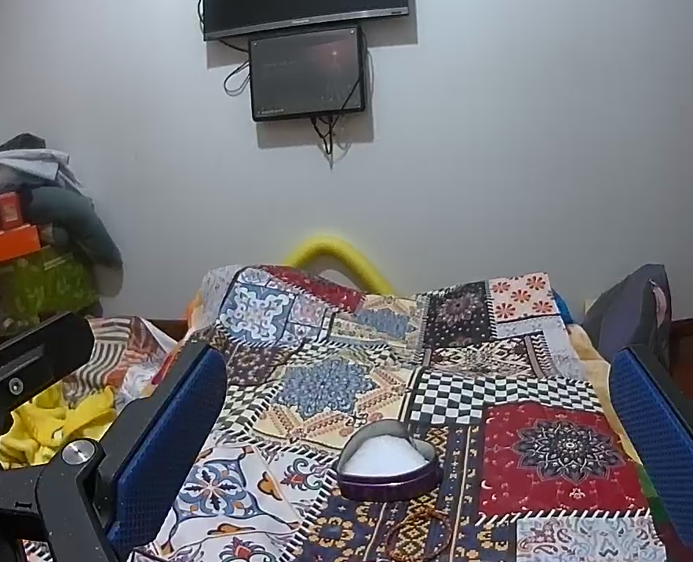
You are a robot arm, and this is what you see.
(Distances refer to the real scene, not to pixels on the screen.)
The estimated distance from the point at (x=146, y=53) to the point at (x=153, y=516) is 6ft.
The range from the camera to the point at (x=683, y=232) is 5ft.
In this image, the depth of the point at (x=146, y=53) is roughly 5ft.
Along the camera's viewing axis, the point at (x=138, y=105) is 6ft out.
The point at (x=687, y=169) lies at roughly 5ft from the camera.
